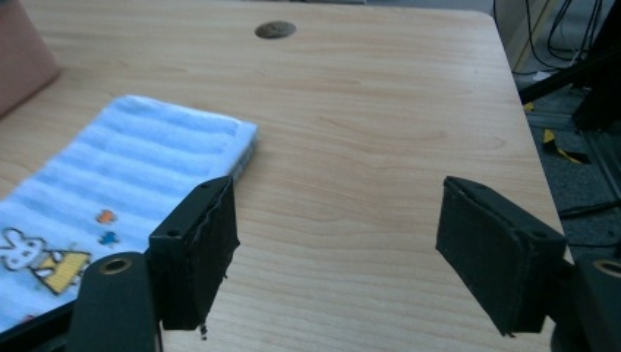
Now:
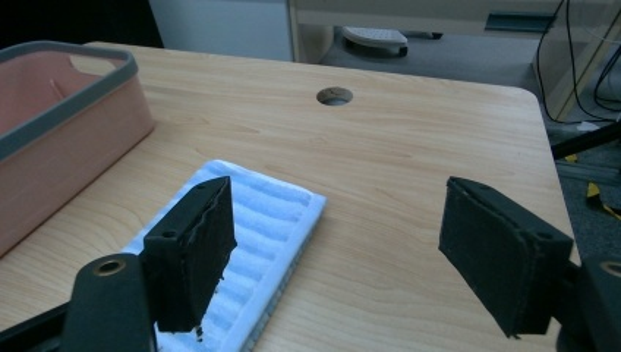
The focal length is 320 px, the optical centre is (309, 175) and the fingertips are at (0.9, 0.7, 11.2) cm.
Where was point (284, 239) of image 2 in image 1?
[205, 174]
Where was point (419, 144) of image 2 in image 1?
[370, 70]
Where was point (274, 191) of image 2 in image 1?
[196, 124]
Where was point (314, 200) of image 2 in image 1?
[242, 128]
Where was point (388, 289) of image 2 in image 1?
[333, 221]
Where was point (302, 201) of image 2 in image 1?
[227, 130]
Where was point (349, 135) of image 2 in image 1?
[290, 67]
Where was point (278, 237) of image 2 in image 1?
[198, 172]
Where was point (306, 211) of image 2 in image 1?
[233, 141]
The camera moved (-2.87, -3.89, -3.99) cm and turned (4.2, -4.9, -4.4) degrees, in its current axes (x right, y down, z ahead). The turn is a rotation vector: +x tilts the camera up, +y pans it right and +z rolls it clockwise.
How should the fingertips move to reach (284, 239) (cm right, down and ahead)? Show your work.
Match in image 1: (205, 174)
Lens distortion: small
Without the rotation = (205, 174) rotated by (-4.2, 4.9, 4.4) degrees = (234, 190)
Parallax in x = 234 - 284 = -50 px
Pixels from centre = 234 - 309 = -75 px
Depth = (focal length * move right - pixels from centre * move ahead) / parallax = (320 * (-2.87) - (-75) * (-3.99)) / (-50) = (-918.4 - 299.25) / (-50) = -1217.65 / (-50) = 24.4 cm
Right of the camera = (x - centre x) * depth / focal length = (284 - 309) * 24.4 / 320 = -1.9 cm
Down from the camera = (y - centre y) * depth / focal length = (239 - 175) * 24.4 / 320 = 4.9 cm
Offset = (right, down, depth) - fingertips = (-1.9, 4.9, 24.4) - (0.9, 0.7, 11.2) = (-2.8, 4.2, 13.2) cm
Between the fingers? no
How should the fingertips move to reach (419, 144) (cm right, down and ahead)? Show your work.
Match in image 1: (370, 70)
Lens distortion: small
Without the rotation = (370, 70) rotated by (-4.2, 4.9, 4.4) degrees = (404, 99)
Parallax in y = 99 - 144 = -45 px
Pixels from centre = 99 - 175 = -76 px
Depth = (focal length * move down - pixels from centre * move ahead) / parallax = (320 * (-3.89) - (-76) * (-3.99)) / (-45) = (-1244.8 - 303.24) / (-45) = -1548.04 / (-45) = 34.4 cm
Right of the camera = (x - centre x) * depth / focal length = (419 - 309) * 34.4 / 320 = 11.8 cm
Down from the camera = (y - centre y) * depth / focal length = (144 - 175) * 34.4 / 320 = -3.3 cm
Offset = (right, down, depth) - fingertips = (11.8, -3.3, 34.4) - (0.9, 0.7, 11.2) = (10.9, -4.0, 23.2) cm
Between the fingers? no
